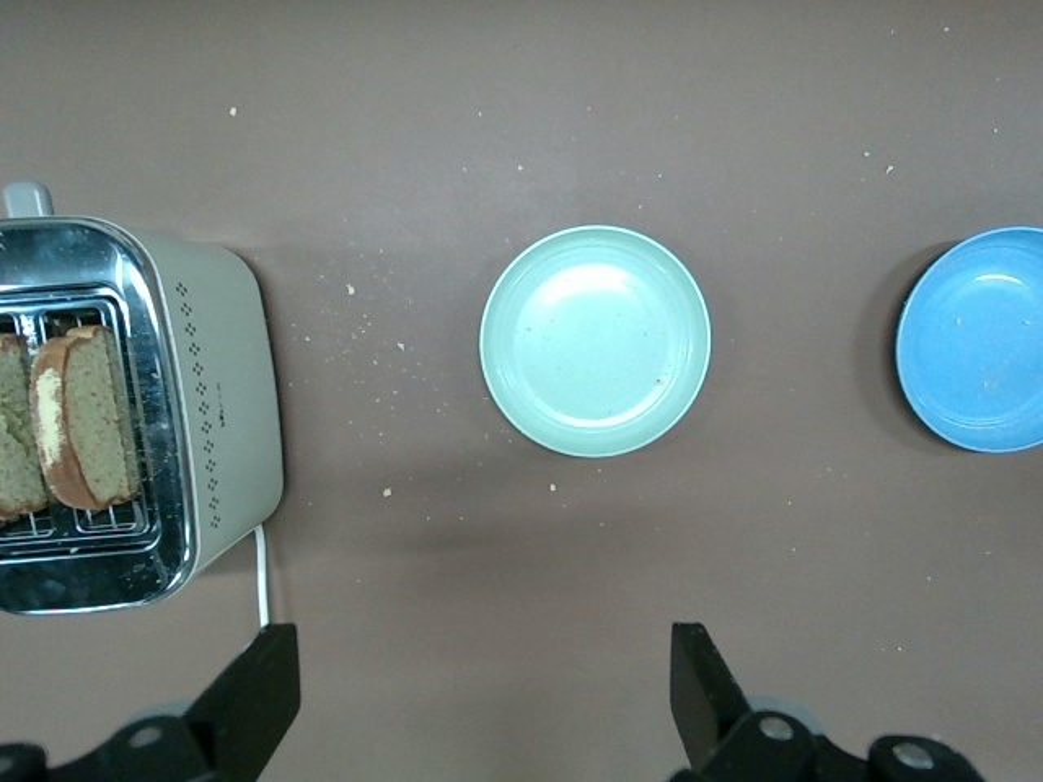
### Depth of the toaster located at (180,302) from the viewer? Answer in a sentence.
Looking through the camera, the toaster located at (180,302) is about 40.4 centimeters away.

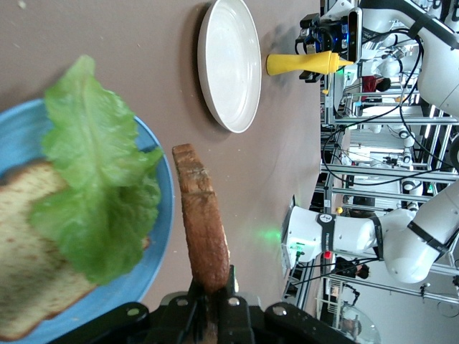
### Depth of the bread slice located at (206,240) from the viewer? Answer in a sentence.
Looking through the camera, the bread slice located at (206,240) is about 12.5 centimeters away.

